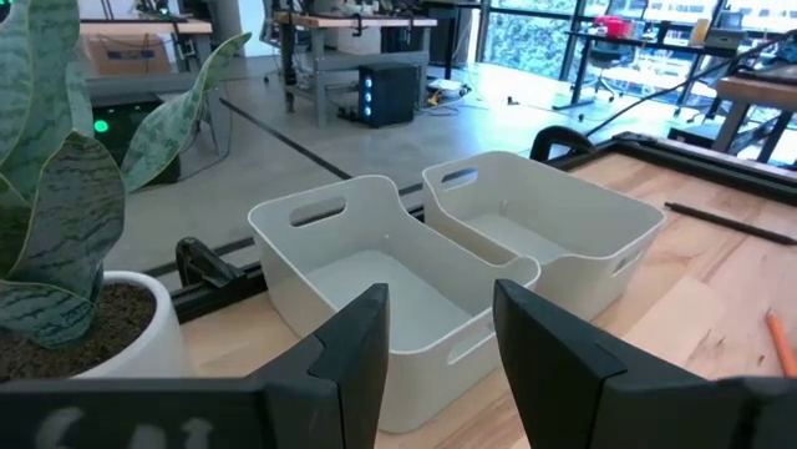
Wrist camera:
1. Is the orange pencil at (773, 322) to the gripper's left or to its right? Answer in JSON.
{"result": "right"}
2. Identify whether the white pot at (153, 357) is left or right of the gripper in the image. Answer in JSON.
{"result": "left"}
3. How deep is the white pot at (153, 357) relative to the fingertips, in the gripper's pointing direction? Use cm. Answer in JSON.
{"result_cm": 7.5}
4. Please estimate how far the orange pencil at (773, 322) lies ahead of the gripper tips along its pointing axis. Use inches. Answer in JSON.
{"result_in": 8.3}
